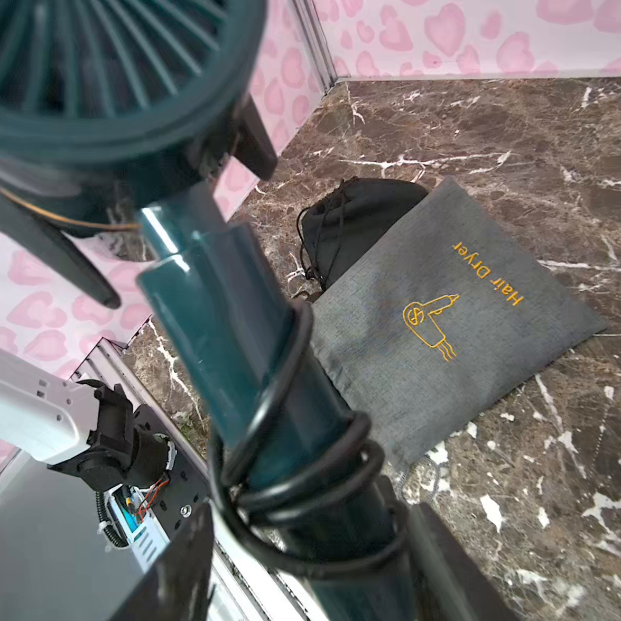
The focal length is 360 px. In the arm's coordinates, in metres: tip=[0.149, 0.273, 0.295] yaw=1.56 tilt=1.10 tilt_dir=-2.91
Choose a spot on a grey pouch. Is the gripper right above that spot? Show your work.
Grey pouch: pixel (447, 315)
Going straight down, the gripper lands at: (310, 520)
Gap right in the image ~ 0.042 m
Gap up in the image ~ 0.205 m
Image right, in the arm's axes = (cos(yaw), sin(yaw)) = (cos(1.56), sin(1.56)) = (0.011, 1.000)
Image up, in the arm's axes = (-sin(yaw), cos(yaw)) = (-1.000, 0.011)
Move = gap right * image right + gap up * image up = 0.042 * (0.011, 1.000) + 0.205 * (-1.000, 0.011) = (-0.205, 0.044) m
Target = tip + move = (0.149, 0.273) + (-0.205, 0.044) = (-0.056, 0.317) m
Length of the move = sqrt((-0.205)**2 + 0.044**2) = 0.210 m
Lined up (within 0.02 m)? 0.210 >= 0.02, so no
